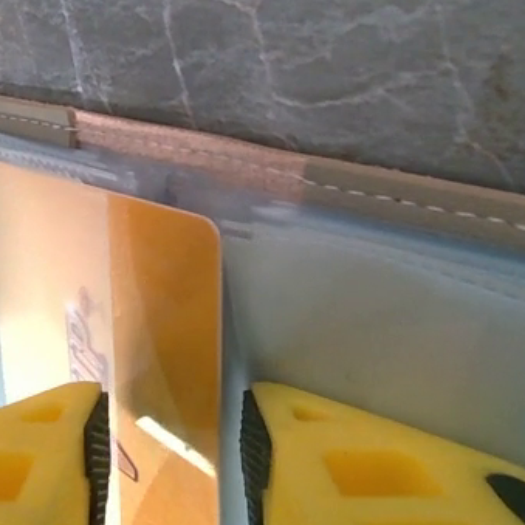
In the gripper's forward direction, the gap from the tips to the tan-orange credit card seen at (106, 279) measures 15 mm.
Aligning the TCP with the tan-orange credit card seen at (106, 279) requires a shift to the left.
